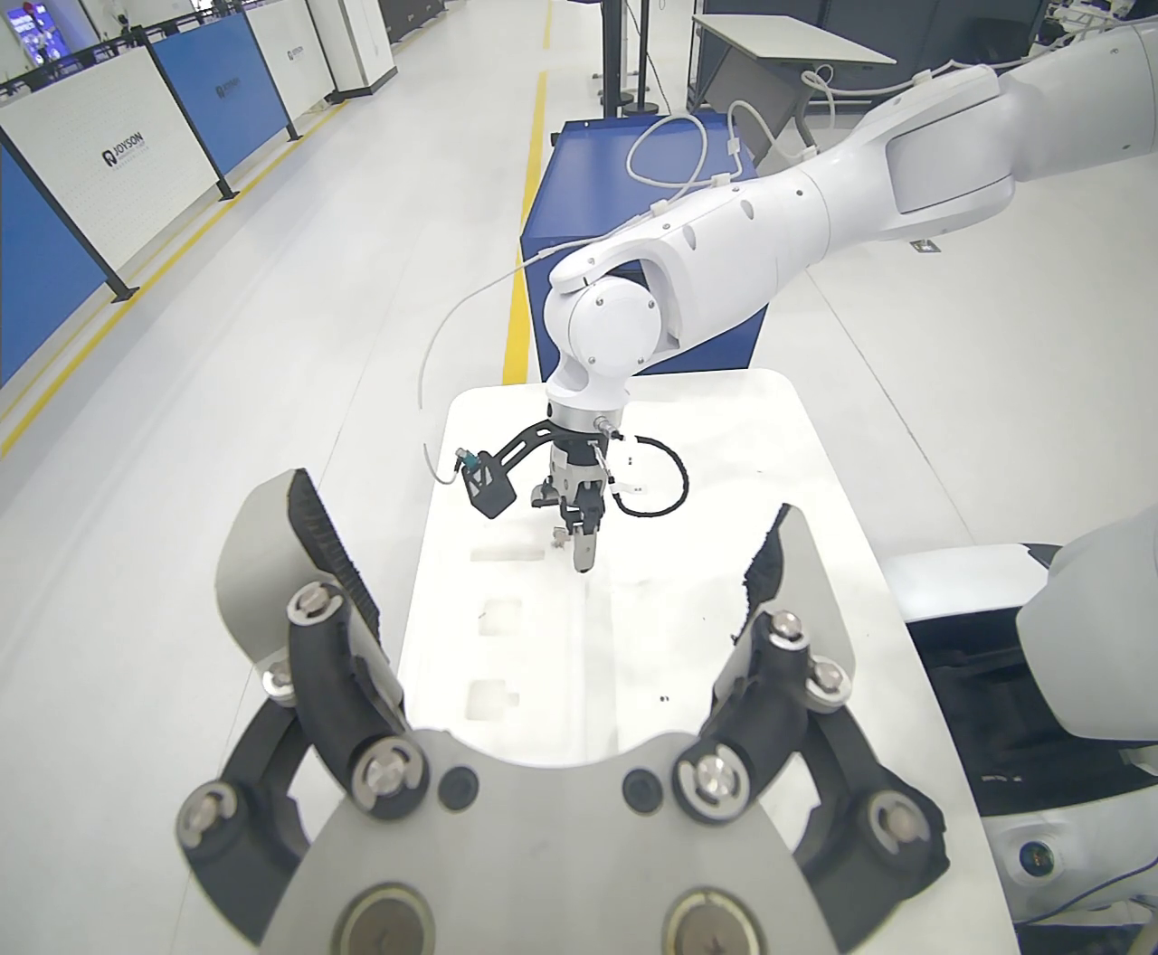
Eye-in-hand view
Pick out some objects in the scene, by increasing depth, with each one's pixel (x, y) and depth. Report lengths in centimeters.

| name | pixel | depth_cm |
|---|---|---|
| white folding table | [526, 657] | 47.8 |
| blue partition panel | [585, 190] | 78.4 |
| white folding table | [762, 62] | 201.4 |
| blue partition panel | [217, 70] | 303.7 |
| white partition panel | [284, 31] | 373.2 |
| white partition panel | [366, 22] | 438.1 |
| white partition panel | [348, 61] | 440.7 |

